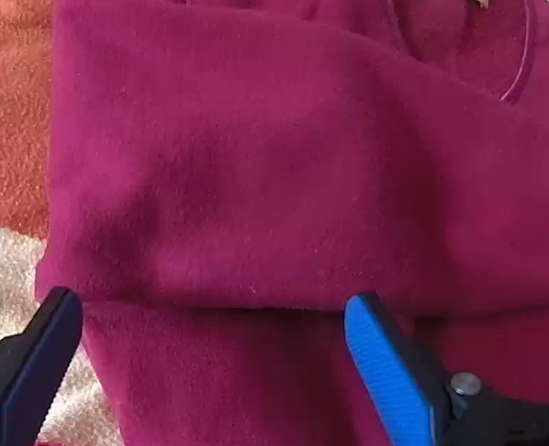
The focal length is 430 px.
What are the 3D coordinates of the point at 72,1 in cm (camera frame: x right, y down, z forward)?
(-8.9, -10.0, 15.9)

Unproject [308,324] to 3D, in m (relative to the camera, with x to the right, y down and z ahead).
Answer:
(0.012, 0.035, 0.147)

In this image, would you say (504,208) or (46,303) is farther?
(504,208)

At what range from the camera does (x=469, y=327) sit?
6.69 inches

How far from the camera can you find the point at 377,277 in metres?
0.15

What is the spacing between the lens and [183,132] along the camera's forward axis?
0.14m

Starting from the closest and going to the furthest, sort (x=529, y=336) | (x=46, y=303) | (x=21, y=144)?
(x=46, y=303) < (x=21, y=144) < (x=529, y=336)

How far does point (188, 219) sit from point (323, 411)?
78 mm

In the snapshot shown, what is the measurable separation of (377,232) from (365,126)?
4.1cm

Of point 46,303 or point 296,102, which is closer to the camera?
point 46,303

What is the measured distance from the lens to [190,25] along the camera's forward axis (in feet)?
0.54

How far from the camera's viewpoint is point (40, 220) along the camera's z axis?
150 millimetres

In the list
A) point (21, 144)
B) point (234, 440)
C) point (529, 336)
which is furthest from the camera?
point (529, 336)

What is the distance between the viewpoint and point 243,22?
0.17m

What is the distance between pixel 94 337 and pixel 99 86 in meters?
0.09

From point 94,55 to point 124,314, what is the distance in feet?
0.34

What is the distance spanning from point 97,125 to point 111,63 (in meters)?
0.03

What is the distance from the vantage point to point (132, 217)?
0.430 feet

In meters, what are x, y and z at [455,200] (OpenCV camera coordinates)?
(0.080, -0.008, 0.177)

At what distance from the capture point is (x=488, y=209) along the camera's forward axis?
17.9 cm

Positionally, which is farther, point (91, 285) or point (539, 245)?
point (539, 245)

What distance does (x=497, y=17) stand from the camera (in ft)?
0.72

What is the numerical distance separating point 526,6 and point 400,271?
202mm
